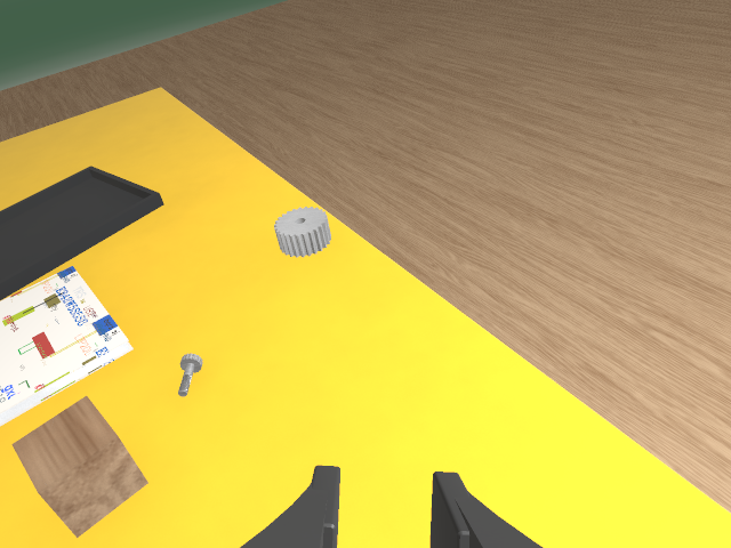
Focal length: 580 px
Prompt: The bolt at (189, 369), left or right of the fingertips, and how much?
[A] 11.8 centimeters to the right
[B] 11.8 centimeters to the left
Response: [B] 11.8 centimeters to the left

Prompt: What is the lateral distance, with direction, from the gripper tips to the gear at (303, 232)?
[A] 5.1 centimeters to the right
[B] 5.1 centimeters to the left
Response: [B] 5.1 centimeters to the left

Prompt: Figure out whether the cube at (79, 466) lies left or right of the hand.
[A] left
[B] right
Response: [A] left

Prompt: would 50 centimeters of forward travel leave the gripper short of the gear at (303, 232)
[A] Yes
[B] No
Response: [B] No

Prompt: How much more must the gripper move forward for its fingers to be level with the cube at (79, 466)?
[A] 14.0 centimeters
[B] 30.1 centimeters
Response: [A] 14.0 centimeters

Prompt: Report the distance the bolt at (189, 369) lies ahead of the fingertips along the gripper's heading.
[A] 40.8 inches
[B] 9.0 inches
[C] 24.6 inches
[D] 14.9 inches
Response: [B] 9.0 inches

